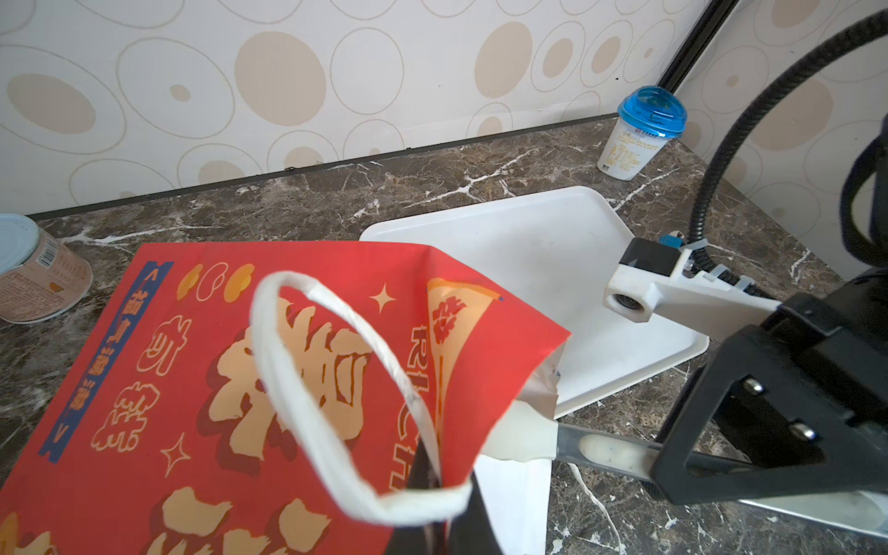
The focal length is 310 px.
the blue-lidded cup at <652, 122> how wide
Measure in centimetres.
For the blue-lidded cup at <652, 122>, the width is 8.6 centimetres.
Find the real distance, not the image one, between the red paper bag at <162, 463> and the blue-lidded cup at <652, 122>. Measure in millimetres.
Measured point to point, the red paper bag at <162, 463> and the blue-lidded cup at <652, 122> are 613 millimetres apart.
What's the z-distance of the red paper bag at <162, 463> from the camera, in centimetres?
In this image, the depth of the red paper bag at <162, 463> is roughly 14.7 centimetres.
